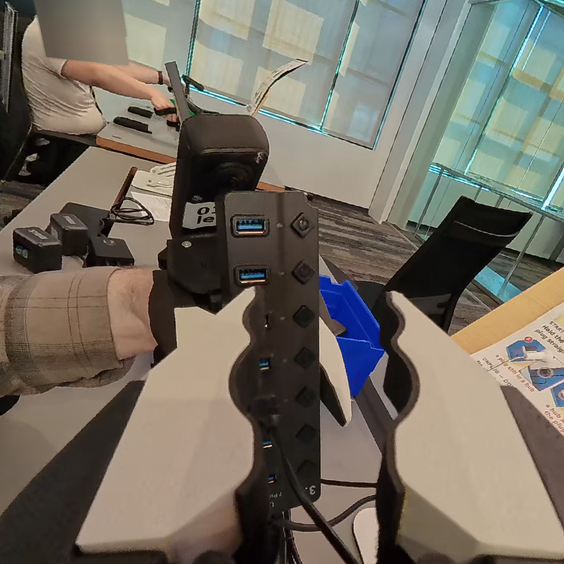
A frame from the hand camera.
sensor-to-point at (514, 360) distance: 347 mm
the point at (208, 506) to the point at (248, 128) dist: 207 mm
farther from camera (the point at (208, 506) vs the point at (248, 128)): the point at (248, 128)
the point at (129, 165) camera distance: 1678 mm
spatial distance the point at (129, 165) to the point at (177, 267): 1537 mm
